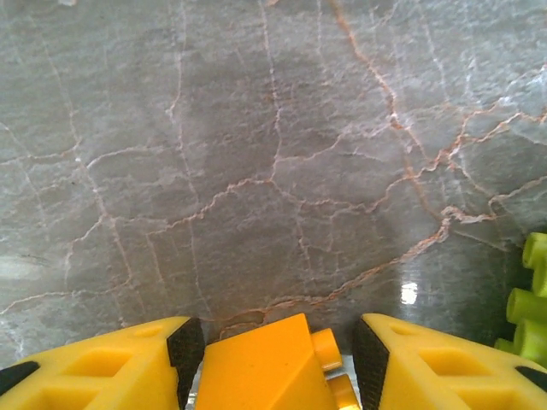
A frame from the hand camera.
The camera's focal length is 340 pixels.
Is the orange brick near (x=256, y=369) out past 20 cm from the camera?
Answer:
no
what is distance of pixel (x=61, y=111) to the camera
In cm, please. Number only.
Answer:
7.3
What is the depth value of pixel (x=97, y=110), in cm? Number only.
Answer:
7.3
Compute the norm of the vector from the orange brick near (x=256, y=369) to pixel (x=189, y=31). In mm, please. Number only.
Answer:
76
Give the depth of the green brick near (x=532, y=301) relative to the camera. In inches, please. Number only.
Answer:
3.1
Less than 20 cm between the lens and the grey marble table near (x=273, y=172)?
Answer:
yes
